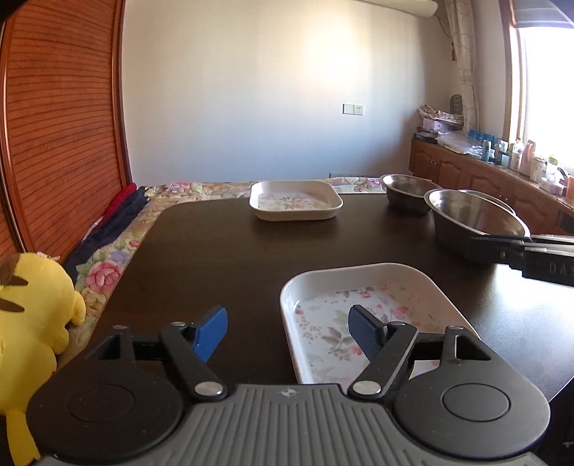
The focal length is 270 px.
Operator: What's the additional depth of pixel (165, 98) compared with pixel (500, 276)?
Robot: Around 143.8 cm, I think.
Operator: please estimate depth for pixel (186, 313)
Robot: 23.5 cm.
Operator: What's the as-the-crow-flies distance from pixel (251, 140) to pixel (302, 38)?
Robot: Best guess: 96.5 cm.
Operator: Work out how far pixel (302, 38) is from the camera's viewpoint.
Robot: About 160.9 cm from the camera.
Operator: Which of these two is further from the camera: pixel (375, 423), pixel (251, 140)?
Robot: Pixel (251, 140) is deeper.
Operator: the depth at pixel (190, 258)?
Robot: 31.6 cm, roughly.
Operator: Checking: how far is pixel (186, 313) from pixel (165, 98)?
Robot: Just about 213.7 cm.
